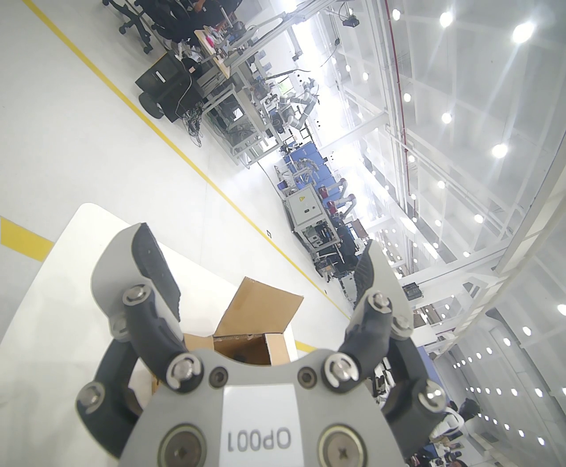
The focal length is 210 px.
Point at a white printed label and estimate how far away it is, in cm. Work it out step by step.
Location: (260, 417)
Endpoints: (221, 425), (300, 425)
Size in the image = 300 - 221 = 79 px
Physical size: about 2.0 cm
Distance = focal length * physical size / size in the image = 210 * 2.0 / 79 = 5.3 cm
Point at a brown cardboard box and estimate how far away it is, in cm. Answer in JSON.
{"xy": [248, 334], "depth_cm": 47.1}
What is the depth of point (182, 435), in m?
0.051
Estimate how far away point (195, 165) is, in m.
2.282
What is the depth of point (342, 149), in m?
6.974
